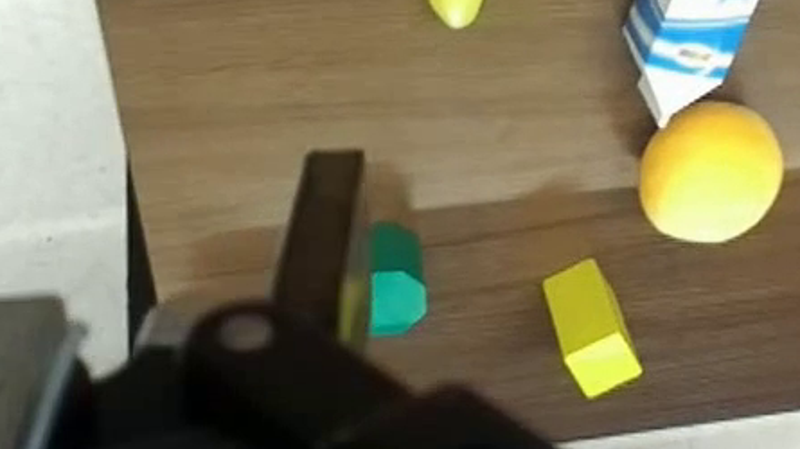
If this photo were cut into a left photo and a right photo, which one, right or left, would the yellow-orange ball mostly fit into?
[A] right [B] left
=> A
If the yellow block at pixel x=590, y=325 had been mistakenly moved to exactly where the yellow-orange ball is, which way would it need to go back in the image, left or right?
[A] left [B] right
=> A
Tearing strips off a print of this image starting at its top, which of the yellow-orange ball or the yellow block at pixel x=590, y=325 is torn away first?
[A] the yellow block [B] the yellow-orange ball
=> B
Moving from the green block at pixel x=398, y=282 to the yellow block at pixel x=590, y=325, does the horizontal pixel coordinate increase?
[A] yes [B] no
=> A
